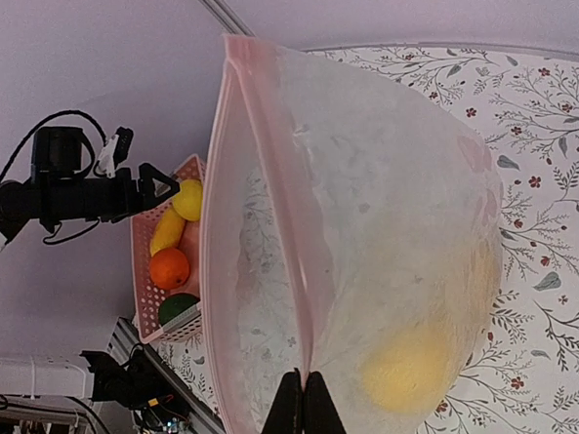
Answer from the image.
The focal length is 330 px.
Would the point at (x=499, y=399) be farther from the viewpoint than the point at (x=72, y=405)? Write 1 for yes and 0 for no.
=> 0
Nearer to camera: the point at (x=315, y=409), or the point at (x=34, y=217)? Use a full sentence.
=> Of the point at (x=315, y=409) and the point at (x=34, y=217), the shallower in depth is the point at (x=315, y=409).
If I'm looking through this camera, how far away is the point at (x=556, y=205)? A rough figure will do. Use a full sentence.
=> The point at (x=556, y=205) sits 0.30m from the camera.
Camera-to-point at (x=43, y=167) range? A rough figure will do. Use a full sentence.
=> From the viewpoint of this photo, the point at (x=43, y=167) is 0.35m away.
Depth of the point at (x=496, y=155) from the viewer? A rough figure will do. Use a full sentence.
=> From where the picture was taken, the point at (x=496, y=155) is about 0.37m away.
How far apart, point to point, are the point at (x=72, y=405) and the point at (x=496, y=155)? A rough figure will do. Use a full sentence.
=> The vector from the point at (x=72, y=405) to the point at (x=496, y=155) has a length of 0.99m.
